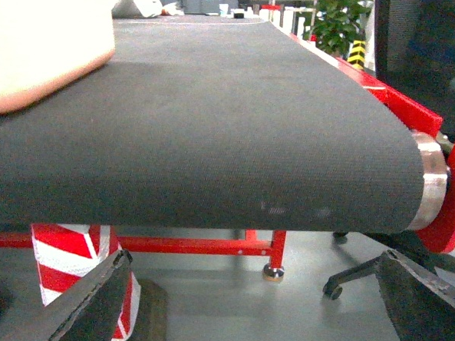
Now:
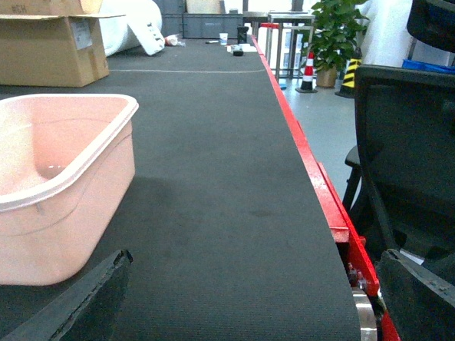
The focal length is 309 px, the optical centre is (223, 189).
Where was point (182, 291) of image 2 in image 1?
[164, 123]
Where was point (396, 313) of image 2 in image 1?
on the gripper
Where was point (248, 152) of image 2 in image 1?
[252, 53]
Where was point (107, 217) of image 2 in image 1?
[69, 64]
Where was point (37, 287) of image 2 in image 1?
out of view
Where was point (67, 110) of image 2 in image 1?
out of view
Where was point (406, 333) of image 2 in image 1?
on the gripper
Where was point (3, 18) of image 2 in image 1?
out of view
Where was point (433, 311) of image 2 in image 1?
on the gripper
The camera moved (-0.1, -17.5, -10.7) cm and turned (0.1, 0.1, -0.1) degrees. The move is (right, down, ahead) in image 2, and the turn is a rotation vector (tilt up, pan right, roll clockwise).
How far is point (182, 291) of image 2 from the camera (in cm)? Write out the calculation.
Match in image 1: (164, 123)
Lens distortion: small
Corrected for the turn = (164, 123) rotated by (-0.1, -0.1, 0.1) degrees = (164, 123)
Parallax in y = 123 - 291 = -168 px
Pixels from centre = 123 - 189 = -66 px
Depth = (focal length * move down - pixels from centre * move ahead) / parallax = (309 * (-17.5) - (-66) * (-10.7)) / (-168) = (-5407.5 - 706.2) / (-168) = -6113.7 / (-168) = 36.4 cm
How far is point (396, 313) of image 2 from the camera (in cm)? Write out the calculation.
Match in image 1: it moves with the camera, so can't triangulate
Depth: about 8.9 cm
